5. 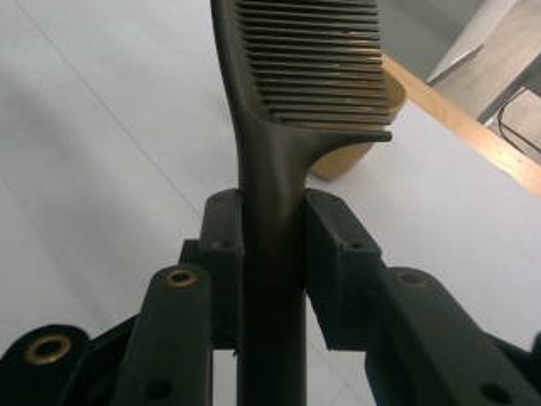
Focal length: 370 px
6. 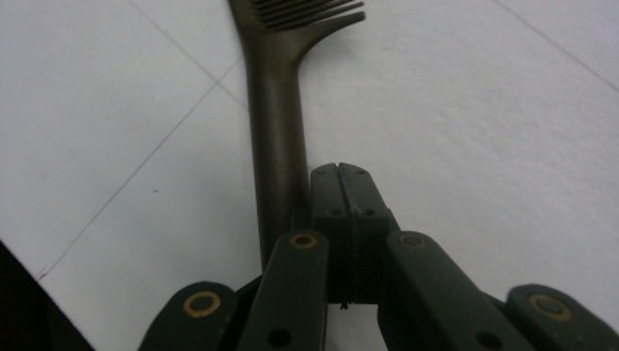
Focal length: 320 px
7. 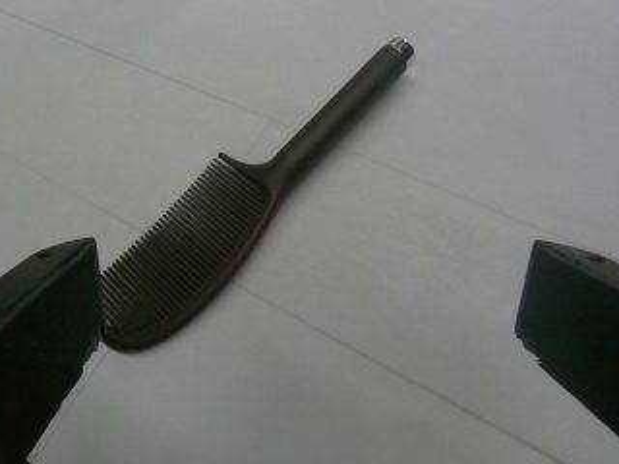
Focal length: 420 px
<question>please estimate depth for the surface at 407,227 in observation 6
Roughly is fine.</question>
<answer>By my estimate, the surface at 407,227 in observation 6 is 114 mm from the camera.</answer>
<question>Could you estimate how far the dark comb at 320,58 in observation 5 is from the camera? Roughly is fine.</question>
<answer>The photo places the dark comb at 320,58 in observation 5 at a depth of 90 mm.</answer>
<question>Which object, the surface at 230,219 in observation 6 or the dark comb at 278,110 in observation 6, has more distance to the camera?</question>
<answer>Between the surface at 230,219 in observation 6 and the dark comb at 278,110 in observation 6, the one lying at greater depth is the surface at 230,219 in observation 6.</answer>
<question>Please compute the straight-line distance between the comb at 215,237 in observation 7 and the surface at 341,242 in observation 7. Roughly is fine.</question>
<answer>In the real scene, the comb at 215,237 in observation 7 and the surface at 341,242 in observation 7 are separated by 61 mm, point to point.</answer>
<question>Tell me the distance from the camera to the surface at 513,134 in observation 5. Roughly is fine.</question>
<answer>The distance between the lens and the surface at 513,134 in observation 5 is 1730 mm.</answer>
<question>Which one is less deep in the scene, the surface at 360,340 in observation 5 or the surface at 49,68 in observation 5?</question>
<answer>Between the surface at 360,340 in observation 5 and the surface at 49,68 in observation 5, the one that comes first in depth is the surface at 360,340 in observation 5.</answer>
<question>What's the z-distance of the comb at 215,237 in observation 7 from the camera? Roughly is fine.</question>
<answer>The range from the camera to the comb at 215,237 in observation 7 is 202 mm.</answer>
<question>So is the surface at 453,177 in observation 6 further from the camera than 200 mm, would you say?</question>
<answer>No</answer>
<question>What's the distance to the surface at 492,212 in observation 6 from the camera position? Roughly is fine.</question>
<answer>The distance between the lens and the surface at 492,212 in observation 6 is 112 mm.</answer>
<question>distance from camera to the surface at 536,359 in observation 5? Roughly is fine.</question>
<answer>The estimated depth of the surface at 536,359 in observation 5 from the camera is 64 mm.</answer>
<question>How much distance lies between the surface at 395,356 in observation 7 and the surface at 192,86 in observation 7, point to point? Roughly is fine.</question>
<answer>The distance of the surface at 395,356 in observation 7 from the surface at 192,86 in observation 7 is about 191 mm.</answer>
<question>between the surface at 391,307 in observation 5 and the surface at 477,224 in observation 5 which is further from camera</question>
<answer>Of the pair the surface at 391,307 in observation 5 and the surface at 477,224 in observation 5, the one farther out is the surface at 477,224 in observation 5.</answer>
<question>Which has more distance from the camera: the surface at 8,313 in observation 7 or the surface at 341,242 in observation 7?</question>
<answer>From the camera's viewpoint, the farther of the surface at 341,242 in observation 7 and the surface at 8,313 in observation 7 is the surface at 341,242 in observation 7.</answer>
